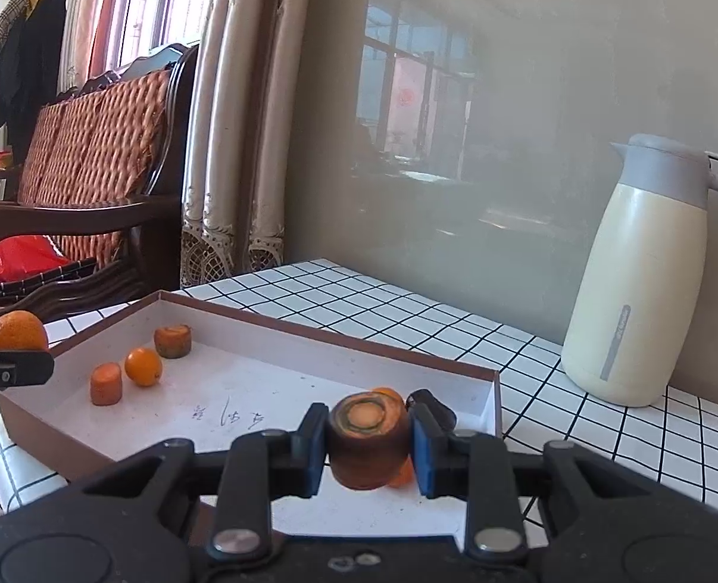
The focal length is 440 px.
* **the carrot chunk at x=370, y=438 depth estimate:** 12 centimeters
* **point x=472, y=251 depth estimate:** 62 centimeters
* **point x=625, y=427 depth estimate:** 36 centimeters
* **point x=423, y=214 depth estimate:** 66 centimeters
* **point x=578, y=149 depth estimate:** 50 centimeters
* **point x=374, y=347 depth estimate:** 38 centimeters
